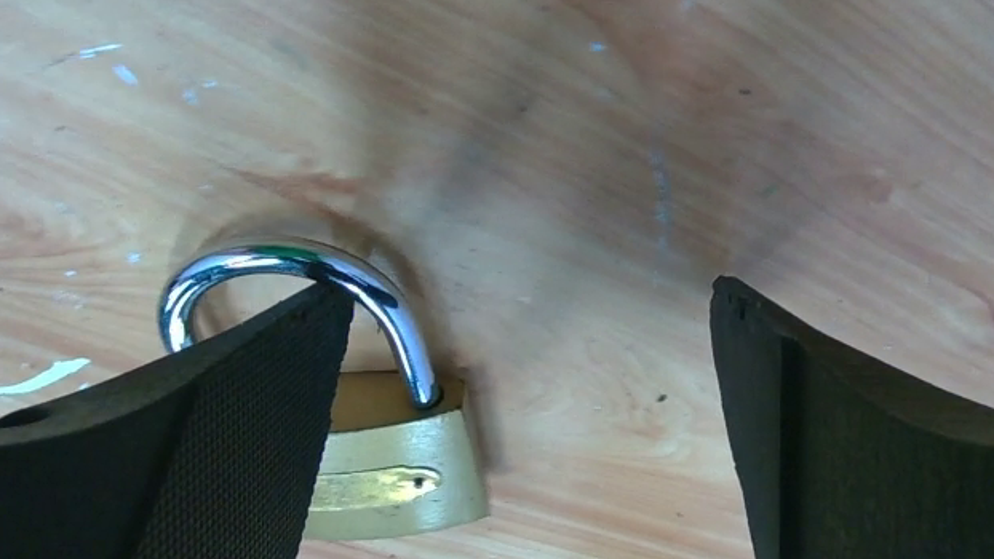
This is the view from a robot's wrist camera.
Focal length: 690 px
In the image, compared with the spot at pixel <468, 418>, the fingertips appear higher.
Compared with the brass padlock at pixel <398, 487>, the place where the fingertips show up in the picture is higher.
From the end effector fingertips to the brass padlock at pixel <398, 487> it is 6.5 centimetres.
